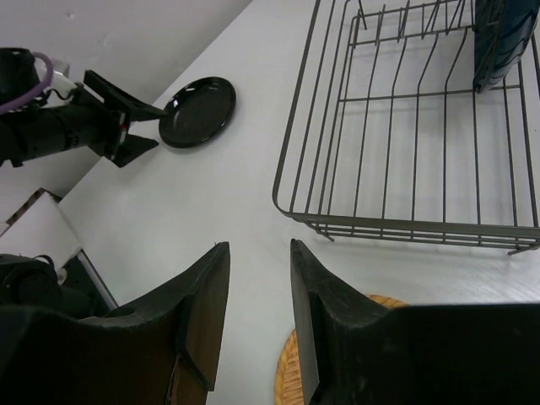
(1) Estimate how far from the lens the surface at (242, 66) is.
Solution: 597 mm
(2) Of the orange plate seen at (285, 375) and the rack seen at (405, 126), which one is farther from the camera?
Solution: the rack
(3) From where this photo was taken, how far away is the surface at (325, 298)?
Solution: 82 mm
